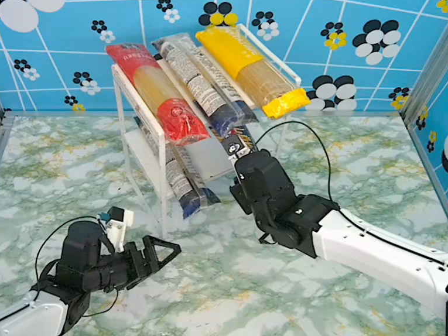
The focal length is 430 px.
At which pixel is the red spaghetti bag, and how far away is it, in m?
(180, 123), 0.683 m
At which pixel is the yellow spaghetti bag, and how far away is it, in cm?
(262, 74), 78.0 cm
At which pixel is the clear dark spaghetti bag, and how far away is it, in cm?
(185, 178), 84.6 cm
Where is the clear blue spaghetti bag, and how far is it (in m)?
(182, 57), 0.813 m
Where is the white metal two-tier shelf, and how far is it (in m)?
(141, 151), 0.893 m
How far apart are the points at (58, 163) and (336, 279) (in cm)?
71.9
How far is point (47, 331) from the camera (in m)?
0.60
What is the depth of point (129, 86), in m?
0.78
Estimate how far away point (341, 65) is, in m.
1.12
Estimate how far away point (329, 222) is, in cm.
58.7
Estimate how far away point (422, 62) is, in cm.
113.3
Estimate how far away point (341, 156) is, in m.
1.13
